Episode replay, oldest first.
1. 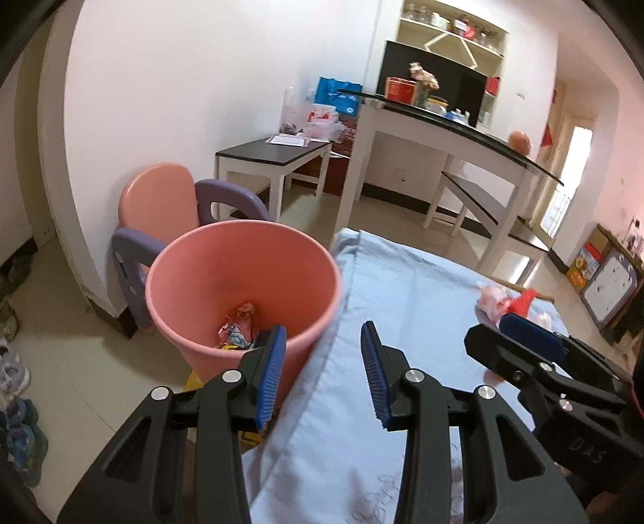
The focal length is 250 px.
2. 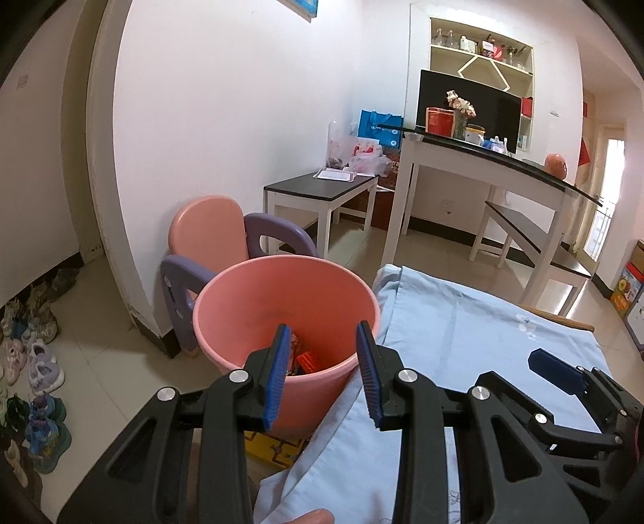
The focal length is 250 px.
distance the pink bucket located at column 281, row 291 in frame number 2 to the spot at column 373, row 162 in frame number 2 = 131cm
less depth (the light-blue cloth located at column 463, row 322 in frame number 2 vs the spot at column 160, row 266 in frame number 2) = the light-blue cloth located at column 463, row 322 in frame number 2
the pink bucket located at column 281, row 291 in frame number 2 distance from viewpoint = 40cm
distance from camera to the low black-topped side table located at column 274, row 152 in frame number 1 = 99cm
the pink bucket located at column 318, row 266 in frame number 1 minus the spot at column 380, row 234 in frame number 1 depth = -119cm
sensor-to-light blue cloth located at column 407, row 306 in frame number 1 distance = 31cm
